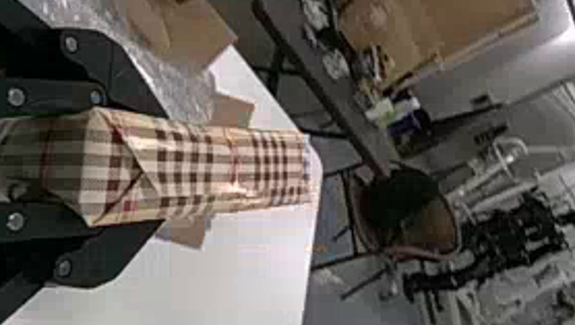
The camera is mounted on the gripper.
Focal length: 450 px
More than 4 ft between the camera and point (371, 199)?
Yes
How much distance separates the camera from point (412, 135) in feet? Reply in plain English.
I'd estimate 15.9 ft.
Ranking point (487, 259) and point (427, 17) by distance from the camera, which comes out farther? Reply in plain English.
Point (487, 259) is the more distant one.
For this image, determine the depth of point (518, 247). Use feet. Reply in plain English.
Point (518, 247) sits about 9.5 ft away.
Range to point (354, 38) in feet? Reply in plain English.
That's 6.0 ft.
